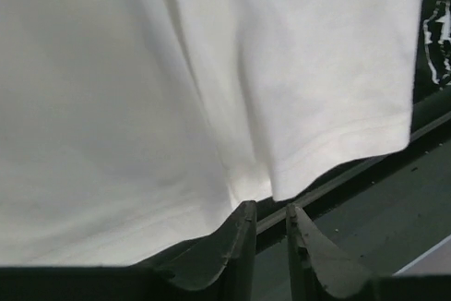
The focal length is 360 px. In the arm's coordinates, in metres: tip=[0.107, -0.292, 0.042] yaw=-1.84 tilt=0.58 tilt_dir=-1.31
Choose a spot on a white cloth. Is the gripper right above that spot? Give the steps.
White cloth: at (168, 83)
Where the gripper would land: (239, 174)
Gap right in the image ≈ -0.027 m
Gap up in the image ≈ 0.051 m
Image right, in the arm's axes = (cos(yaw), sin(yaw)) = (cos(-1.84), sin(-1.84)) = (-0.266, -0.964)
Image up, in the arm's axes = (-sin(yaw), cos(yaw)) = (0.964, -0.266)
Move = gap right × image right + gap up × image up = -0.027 × (-0.266, -0.964) + 0.051 × (0.964, -0.266) = (0.056, 0.012) m
Goal = tip + move = (0.107, -0.292) + (0.056, 0.012) = (0.163, -0.280) m
Length of the move = √(0.056² + 0.012²) = 0.057 m
Lined up (within 0.02 m)? 0.057 ≥ 0.02, so no
